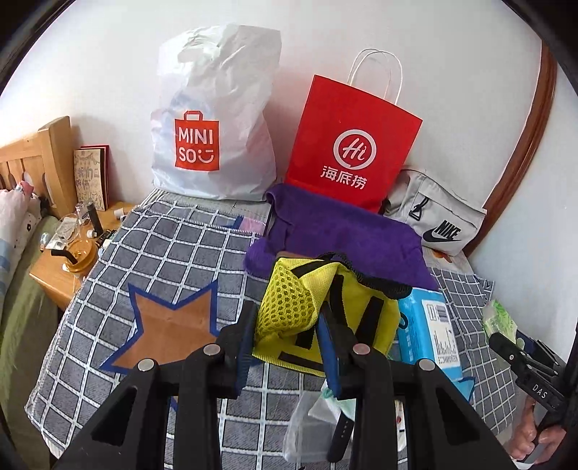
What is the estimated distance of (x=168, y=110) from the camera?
268 millimetres

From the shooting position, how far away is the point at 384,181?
41.8cm

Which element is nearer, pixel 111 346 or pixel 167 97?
pixel 111 346

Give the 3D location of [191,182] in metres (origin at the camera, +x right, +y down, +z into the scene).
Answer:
(-0.171, -0.126, 0.367)

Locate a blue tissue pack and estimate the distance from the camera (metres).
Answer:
(430, 325), 0.258 metres

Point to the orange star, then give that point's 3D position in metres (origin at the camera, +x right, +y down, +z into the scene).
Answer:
(170, 325), at (-0.139, 0.090, 0.232)

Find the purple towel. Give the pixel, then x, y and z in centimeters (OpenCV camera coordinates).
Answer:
[340,235], at (10.5, -3.0, 41.7)

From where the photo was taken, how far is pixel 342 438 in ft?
0.566

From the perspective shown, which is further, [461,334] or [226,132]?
[461,334]

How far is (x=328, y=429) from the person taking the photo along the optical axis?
0.626 feet

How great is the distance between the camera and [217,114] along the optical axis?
0.266 m

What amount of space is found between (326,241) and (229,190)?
19.7 centimetres

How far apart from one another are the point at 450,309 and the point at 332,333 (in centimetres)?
44.1

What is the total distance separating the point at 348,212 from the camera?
1.492 ft

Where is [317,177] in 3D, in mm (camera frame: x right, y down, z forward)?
(65, -149, 431)

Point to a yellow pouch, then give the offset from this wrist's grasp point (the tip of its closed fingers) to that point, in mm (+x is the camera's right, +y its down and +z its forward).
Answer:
(289,301), offset (2, -11, -26)

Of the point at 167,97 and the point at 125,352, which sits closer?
the point at 125,352

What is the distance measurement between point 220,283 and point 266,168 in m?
0.232

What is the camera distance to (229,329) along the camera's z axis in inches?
3.49

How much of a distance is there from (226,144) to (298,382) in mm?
342

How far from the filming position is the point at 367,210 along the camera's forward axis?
0.470m
